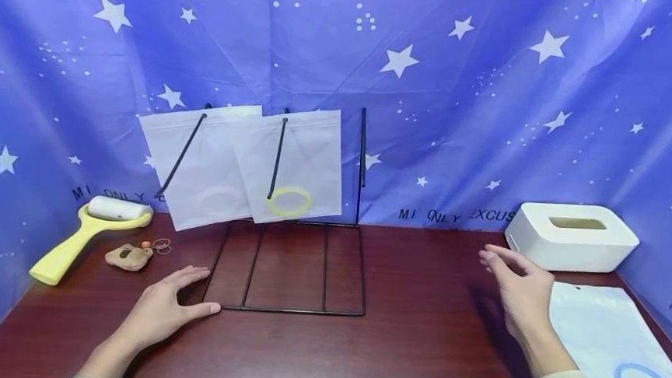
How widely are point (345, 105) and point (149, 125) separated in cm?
27.4

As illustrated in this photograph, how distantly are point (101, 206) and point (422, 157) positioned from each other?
0.60 m

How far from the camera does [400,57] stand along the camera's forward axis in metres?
0.48

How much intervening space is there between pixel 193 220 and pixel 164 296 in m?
0.15

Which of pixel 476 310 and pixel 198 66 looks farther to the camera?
pixel 476 310

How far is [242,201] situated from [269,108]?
181 millimetres

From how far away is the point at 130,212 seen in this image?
665 mm

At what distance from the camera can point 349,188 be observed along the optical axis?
26.87 inches

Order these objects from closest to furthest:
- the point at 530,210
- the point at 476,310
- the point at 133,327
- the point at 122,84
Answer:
the point at 133,327 < the point at 122,84 < the point at 476,310 < the point at 530,210

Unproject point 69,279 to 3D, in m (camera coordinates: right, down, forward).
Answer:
(-0.425, 0.161, 0.575)

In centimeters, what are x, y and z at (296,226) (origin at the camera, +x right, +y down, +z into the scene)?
(-7.8, 8.3, 71.2)

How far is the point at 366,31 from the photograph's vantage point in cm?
45.0

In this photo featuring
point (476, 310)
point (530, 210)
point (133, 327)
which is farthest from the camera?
point (530, 210)

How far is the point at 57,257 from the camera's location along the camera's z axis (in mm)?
567

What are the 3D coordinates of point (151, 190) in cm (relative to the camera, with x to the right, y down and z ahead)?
(-35.1, 0.3, 68.4)

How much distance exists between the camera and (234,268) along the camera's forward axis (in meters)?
0.62

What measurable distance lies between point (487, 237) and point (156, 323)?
2.022 ft

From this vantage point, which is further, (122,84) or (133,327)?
(122,84)

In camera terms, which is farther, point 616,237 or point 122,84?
point 616,237

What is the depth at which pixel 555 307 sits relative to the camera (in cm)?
59.7

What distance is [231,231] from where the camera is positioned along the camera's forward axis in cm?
69.5

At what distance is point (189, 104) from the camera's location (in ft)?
1.82

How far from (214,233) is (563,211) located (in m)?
0.65
